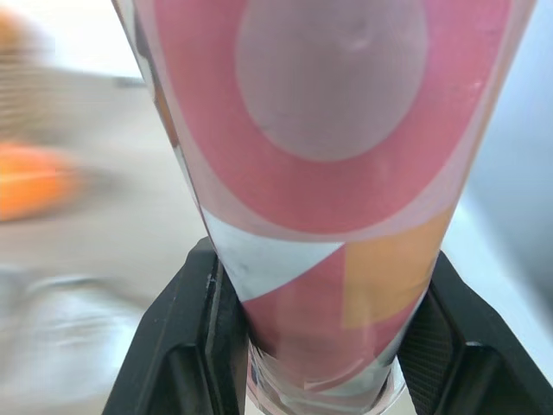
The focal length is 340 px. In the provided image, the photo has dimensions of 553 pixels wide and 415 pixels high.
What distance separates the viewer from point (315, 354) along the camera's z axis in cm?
6.1

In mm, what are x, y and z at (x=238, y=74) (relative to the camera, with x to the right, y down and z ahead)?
(-5, -16, 39)

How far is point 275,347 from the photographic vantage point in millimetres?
64

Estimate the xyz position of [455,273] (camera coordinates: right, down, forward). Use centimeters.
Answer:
(3.5, 1.3, 6.6)

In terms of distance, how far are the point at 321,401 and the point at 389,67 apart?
0.217 feet

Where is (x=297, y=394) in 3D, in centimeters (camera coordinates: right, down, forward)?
(0.4, 4.0, 7.1)

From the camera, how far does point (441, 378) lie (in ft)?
0.193

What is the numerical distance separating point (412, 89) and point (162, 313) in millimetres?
52

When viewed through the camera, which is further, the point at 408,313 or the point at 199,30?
the point at 408,313

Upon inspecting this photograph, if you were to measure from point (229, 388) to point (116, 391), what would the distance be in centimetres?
1.8

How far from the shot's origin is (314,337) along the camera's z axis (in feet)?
0.190

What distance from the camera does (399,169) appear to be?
0.045m

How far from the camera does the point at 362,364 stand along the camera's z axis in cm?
6.3

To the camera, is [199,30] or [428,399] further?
[428,399]

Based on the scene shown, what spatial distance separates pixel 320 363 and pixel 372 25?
5.5cm

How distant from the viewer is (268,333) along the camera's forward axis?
6.3 cm

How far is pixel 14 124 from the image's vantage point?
1.059 feet

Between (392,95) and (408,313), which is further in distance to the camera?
(408,313)

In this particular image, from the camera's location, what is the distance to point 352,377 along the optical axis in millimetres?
66
